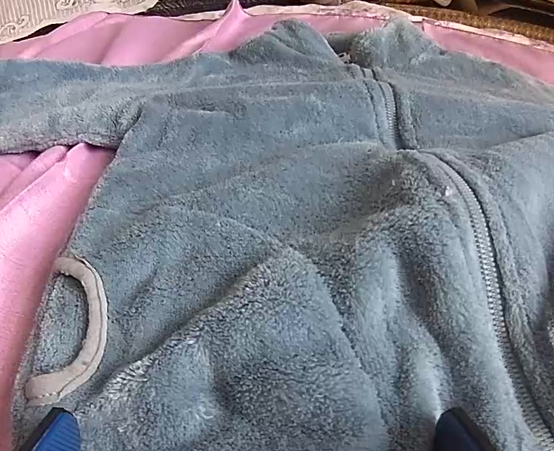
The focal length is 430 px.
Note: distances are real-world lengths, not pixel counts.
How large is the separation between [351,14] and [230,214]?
0.409 meters

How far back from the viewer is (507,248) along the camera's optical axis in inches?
6.18

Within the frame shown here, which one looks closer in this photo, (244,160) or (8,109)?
(244,160)

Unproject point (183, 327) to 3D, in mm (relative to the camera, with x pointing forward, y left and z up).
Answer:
(135, 30, -33)

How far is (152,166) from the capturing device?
0.744 ft

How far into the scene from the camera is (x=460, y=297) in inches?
5.46

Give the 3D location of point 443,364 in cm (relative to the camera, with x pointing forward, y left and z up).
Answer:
(12.6, -5.4, -4.3)

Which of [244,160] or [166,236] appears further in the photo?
[244,160]

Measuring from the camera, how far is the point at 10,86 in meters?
0.293

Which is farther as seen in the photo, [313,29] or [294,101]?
[313,29]

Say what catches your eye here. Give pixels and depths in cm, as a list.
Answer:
- small blue fleece zip jacket (332, 253): 15.6 cm

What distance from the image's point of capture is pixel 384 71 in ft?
1.051

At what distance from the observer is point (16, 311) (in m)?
0.162

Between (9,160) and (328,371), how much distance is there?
257 mm

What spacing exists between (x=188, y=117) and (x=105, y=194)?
7.8 centimetres

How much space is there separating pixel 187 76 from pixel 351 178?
0.676ft

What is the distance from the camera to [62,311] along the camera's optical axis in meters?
0.145

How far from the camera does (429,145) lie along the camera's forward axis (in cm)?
25.0
